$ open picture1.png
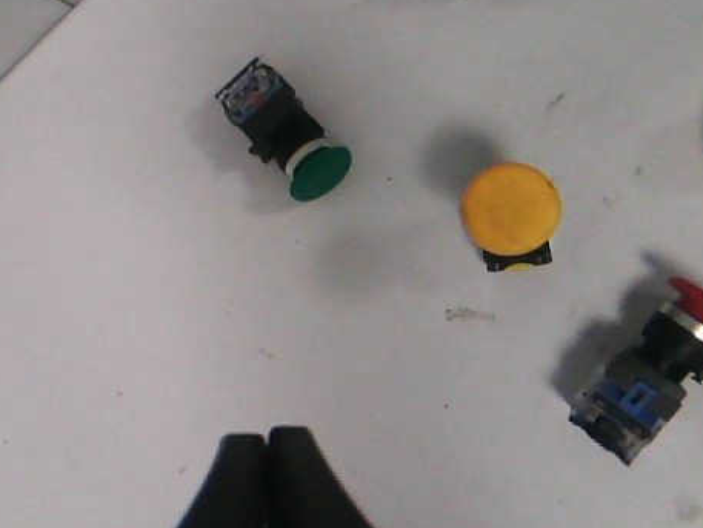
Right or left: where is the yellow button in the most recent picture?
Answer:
right
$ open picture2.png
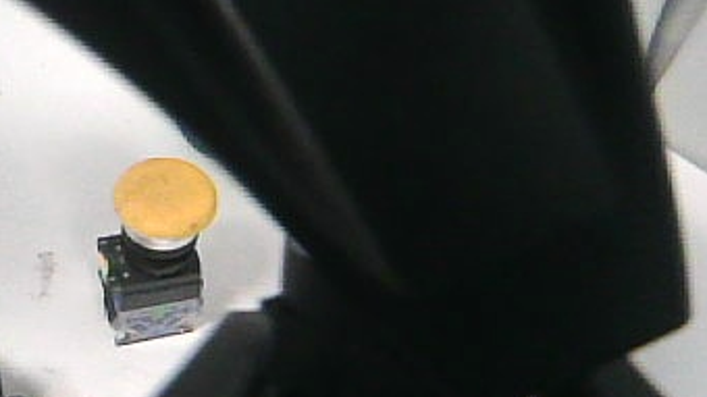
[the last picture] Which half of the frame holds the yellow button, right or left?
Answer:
left
